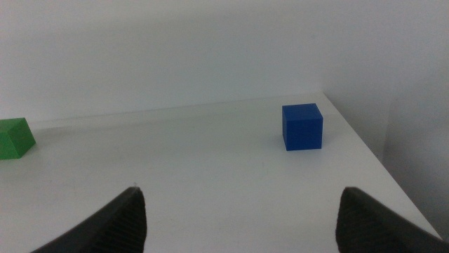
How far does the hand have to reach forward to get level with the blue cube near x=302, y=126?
I'd say 31.8 centimetres.

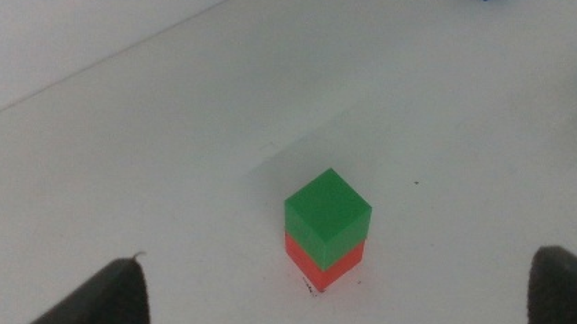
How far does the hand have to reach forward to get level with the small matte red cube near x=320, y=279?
I'd say 35.4 centimetres.

